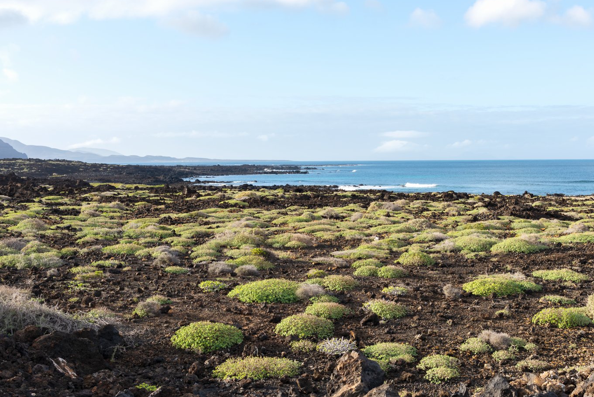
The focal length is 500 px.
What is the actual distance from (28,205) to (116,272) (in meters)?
30.0

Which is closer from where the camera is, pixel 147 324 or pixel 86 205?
pixel 147 324

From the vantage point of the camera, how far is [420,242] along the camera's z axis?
2989cm

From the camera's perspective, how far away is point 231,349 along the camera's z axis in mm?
12915

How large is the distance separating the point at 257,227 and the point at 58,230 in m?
12.8

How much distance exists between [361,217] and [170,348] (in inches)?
1192

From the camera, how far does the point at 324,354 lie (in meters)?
12.7

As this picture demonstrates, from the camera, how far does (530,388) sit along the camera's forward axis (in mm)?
9438

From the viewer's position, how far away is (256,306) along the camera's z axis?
16.9 meters

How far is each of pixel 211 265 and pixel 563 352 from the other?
1438cm

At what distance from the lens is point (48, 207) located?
1805 inches

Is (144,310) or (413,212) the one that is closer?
(144,310)

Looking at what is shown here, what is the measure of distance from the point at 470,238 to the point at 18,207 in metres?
37.9

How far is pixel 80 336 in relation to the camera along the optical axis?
469 inches

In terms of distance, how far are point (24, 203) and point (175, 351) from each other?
1666 inches

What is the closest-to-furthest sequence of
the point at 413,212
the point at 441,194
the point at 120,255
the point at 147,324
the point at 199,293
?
the point at 147,324 → the point at 199,293 → the point at 120,255 → the point at 413,212 → the point at 441,194

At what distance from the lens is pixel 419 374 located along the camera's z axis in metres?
11.2

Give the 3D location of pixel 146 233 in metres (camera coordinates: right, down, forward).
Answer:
(-9.31, 2.19, 32.23)

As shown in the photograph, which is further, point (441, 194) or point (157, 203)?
point (441, 194)

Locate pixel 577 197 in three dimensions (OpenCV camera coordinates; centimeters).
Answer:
(4009, -5, 6950)

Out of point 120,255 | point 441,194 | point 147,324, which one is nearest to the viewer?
point 147,324

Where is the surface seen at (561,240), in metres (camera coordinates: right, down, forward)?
(15.59, 2.50, 28.80)

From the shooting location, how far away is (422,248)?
90.6 ft
